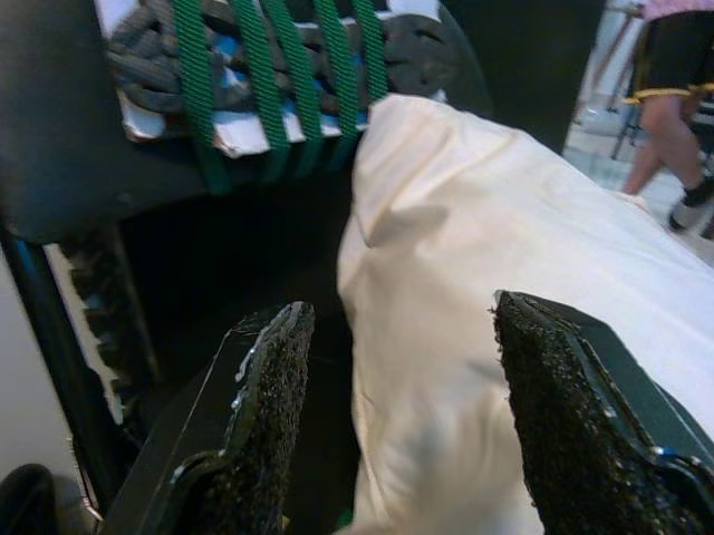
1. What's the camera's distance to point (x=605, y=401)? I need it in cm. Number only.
6.5
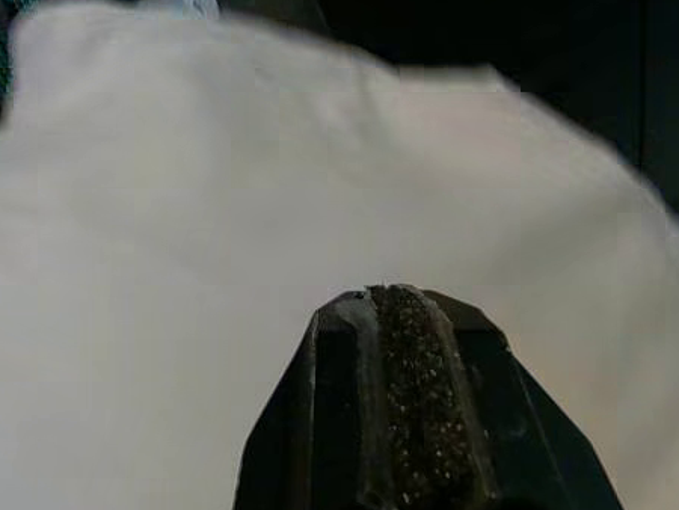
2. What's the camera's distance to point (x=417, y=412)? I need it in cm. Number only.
6.6
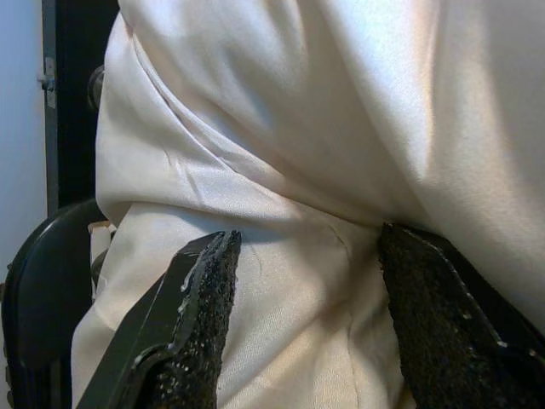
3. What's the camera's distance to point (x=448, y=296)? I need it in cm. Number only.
6.8
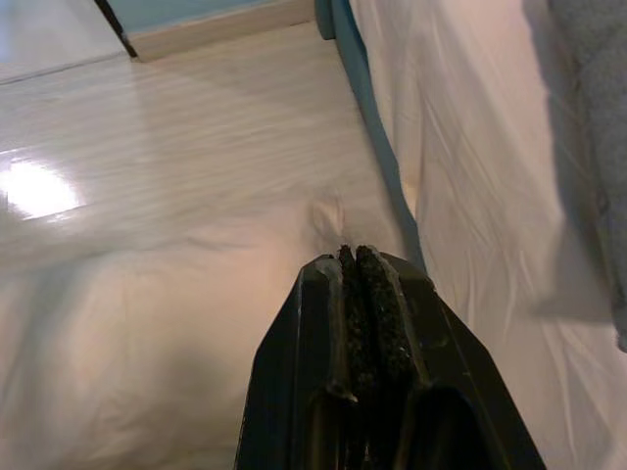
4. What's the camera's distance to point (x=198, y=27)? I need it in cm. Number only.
95.8
